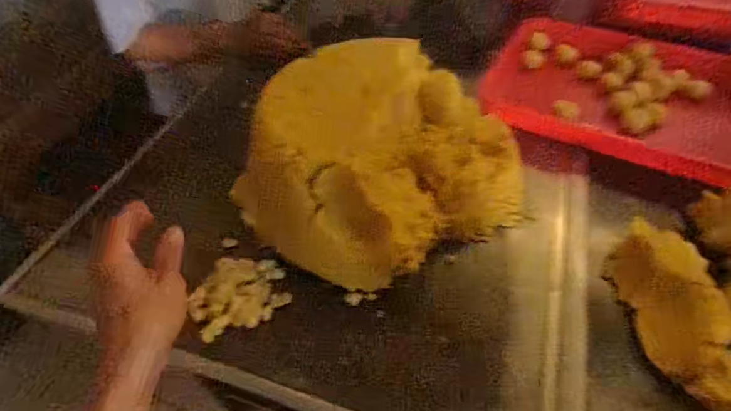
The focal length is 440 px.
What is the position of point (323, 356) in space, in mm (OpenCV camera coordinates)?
(-46, 165, 479)

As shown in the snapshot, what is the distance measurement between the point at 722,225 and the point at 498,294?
0.858ft

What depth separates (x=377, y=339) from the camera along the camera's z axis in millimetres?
480

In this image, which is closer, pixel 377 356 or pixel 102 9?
pixel 377 356

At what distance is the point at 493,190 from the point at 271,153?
0.272 m

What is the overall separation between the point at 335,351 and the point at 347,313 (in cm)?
4.2

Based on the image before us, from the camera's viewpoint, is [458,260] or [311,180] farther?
[458,260]

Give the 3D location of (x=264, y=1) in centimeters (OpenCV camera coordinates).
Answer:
(-23.5, -47.6, 102.5)

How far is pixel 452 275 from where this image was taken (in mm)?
515

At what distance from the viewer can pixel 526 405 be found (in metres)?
0.415

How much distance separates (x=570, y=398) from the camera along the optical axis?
1.373 ft

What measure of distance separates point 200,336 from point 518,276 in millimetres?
363

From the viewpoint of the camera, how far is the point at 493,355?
0.451 m

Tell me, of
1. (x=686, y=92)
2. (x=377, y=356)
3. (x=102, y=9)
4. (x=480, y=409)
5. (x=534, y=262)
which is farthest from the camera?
(x=102, y=9)

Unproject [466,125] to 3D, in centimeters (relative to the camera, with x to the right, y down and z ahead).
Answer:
(13.8, -10.9, 60.0)

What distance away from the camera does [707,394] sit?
1.293 feet

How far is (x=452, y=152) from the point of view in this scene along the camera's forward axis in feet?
1.810

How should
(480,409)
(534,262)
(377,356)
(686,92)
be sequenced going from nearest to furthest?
(480,409) < (377,356) < (534,262) < (686,92)

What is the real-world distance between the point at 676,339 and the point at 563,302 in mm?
104

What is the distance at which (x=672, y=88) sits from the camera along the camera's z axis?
27.36 inches

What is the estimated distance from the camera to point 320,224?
47.5 centimetres

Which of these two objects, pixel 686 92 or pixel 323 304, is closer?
pixel 323 304

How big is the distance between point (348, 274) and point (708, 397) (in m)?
0.350
